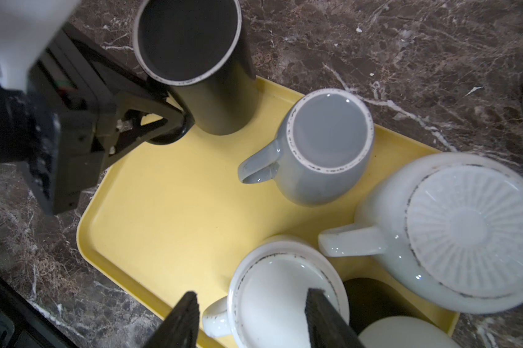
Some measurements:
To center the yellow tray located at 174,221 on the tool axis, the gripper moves 8.9cm left and 5.9cm down.
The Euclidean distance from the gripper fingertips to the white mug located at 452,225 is 12.7cm.
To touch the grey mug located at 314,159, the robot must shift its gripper 3.9cm right, 4.2cm up and 5.9cm forward.
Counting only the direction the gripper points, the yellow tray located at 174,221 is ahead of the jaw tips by 13.6cm.
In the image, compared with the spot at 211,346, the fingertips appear higher.
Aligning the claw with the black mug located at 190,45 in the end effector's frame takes 4.3cm left and 10.3cm up.
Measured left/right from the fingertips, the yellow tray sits 8.9cm left.
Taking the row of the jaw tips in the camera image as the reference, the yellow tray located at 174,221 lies above it.
